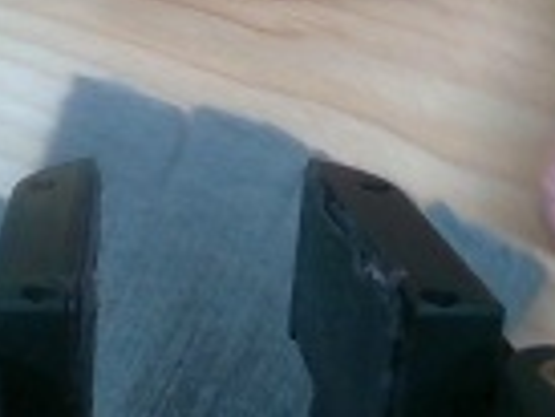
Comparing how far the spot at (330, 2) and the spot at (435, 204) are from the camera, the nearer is the spot at (435, 204).
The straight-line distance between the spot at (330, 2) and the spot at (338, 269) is 13 cm.
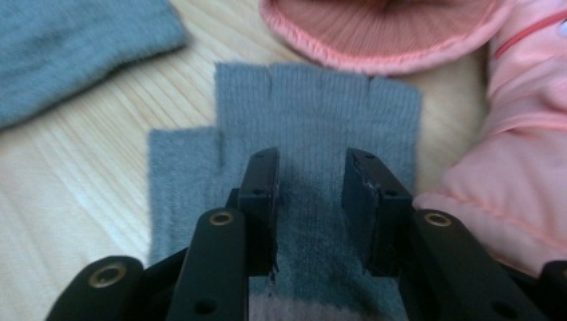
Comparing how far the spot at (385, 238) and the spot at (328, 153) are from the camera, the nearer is the spot at (385, 238).
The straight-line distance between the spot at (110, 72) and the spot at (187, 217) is 10 cm.
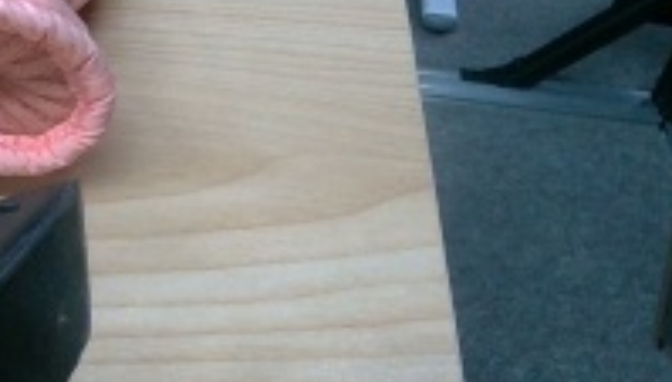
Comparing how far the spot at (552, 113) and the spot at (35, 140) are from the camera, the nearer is the spot at (35, 140).
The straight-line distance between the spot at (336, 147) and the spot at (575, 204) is 100 cm.
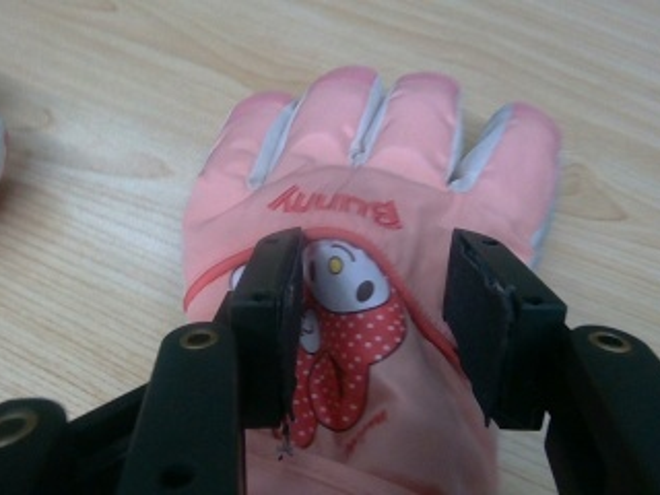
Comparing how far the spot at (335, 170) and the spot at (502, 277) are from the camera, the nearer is the spot at (502, 277).
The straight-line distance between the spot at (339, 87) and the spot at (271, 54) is 6 cm.
